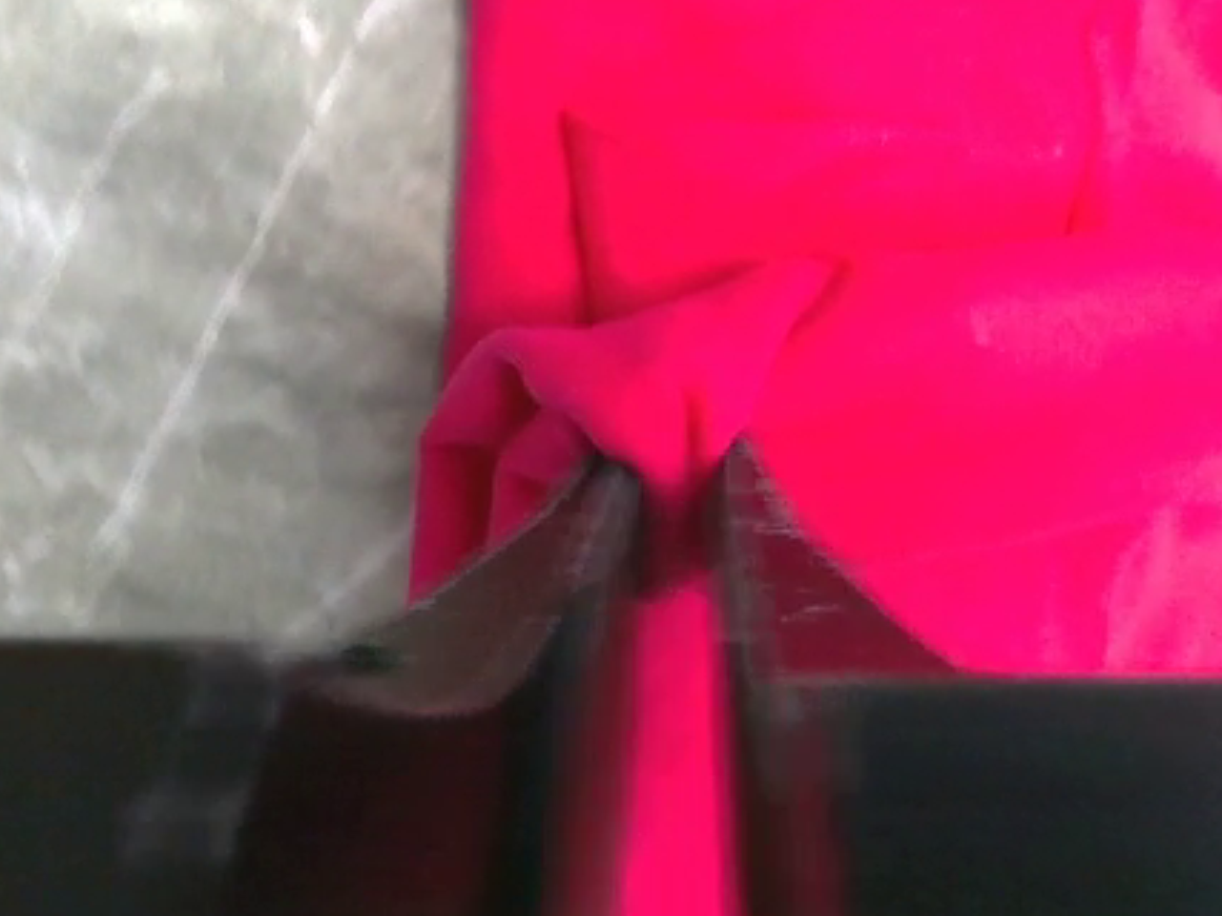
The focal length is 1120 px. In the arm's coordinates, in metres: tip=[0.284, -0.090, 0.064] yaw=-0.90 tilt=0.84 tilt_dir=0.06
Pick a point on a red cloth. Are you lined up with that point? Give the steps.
Red cloth: pixel (885, 158)
Where the gripper would land if lowered straight down: (681, 458)
Offset right in the image ≈ 0.064 m
Offset up in the image ≈ 0.034 m
Image right, in the arm's axes = (cos(yaw), sin(yaw)) = (cos(-0.90), sin(-0.90)) = (0.622, -0.783)
Image up, in the arm's axes = (-sin(yaw), cos(yaw)) = (0.783, 0.622)
Move = offset right * image right + offset up * image up = 0.064 * (0.622, -0.783) + 0.034 * (0.783, 0.622) = (0.066, -0.029) m
New position = tip + move = (0.284, -0.090) + (0.066, -0.029) = (0.350, -0.119) m
Distance to move = sqrt(0.066^2 + (-0.029)^2) = 0.072 m
Lined up (within 0.02 m)? 0.072 >= 0.02, so no
